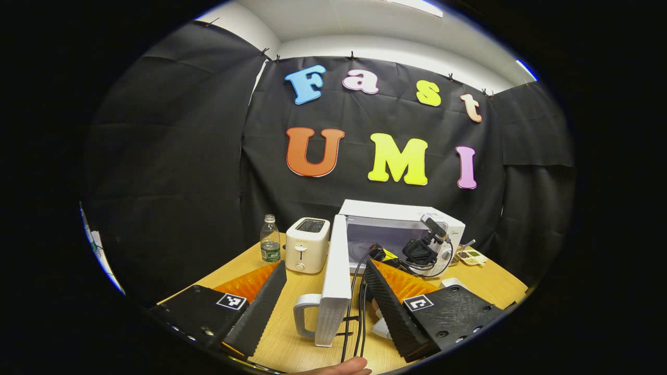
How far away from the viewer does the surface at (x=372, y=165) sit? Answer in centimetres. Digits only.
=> 81.7
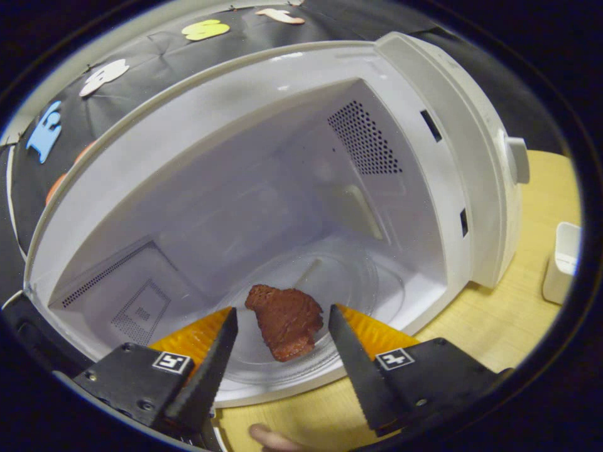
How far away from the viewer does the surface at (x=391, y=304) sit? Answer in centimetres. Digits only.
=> 16.2
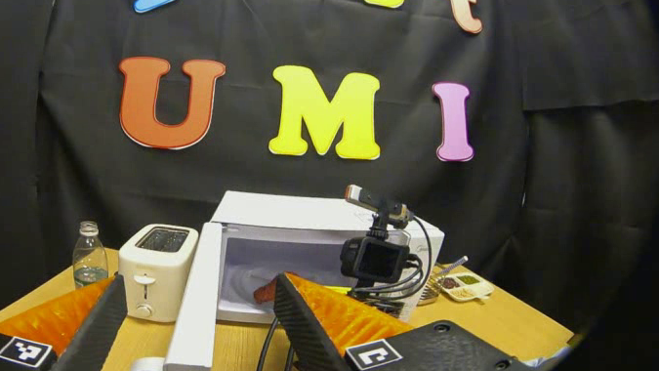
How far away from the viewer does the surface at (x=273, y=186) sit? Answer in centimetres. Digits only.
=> 85.5
